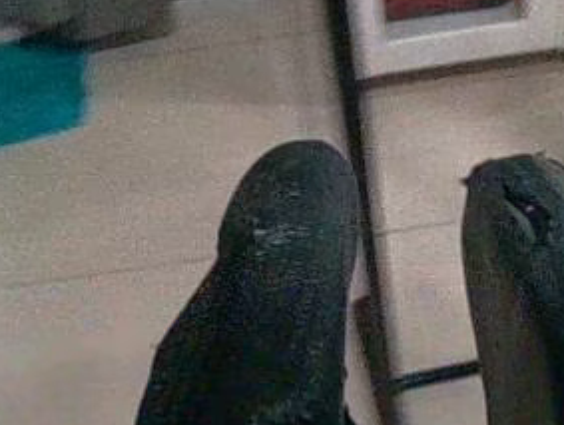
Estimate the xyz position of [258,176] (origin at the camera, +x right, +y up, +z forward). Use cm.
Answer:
(-0.3, 0.4, 9.1)

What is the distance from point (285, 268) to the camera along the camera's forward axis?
7.3 centimetres

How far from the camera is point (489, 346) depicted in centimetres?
8.2

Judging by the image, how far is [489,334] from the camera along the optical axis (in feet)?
0.270

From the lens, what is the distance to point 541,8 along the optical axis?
1.238 meters

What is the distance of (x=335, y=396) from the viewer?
6.6 cm

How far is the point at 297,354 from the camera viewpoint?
0.066m

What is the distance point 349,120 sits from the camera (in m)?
0.600

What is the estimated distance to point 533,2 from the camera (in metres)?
1.229

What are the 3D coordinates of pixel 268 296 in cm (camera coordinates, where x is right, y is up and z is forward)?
(-0.1, -0.7, 7.0)

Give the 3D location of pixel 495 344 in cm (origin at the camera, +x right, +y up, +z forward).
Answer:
(2.1, -1.3, 8.0)

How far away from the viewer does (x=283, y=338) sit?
6.7 centimetres
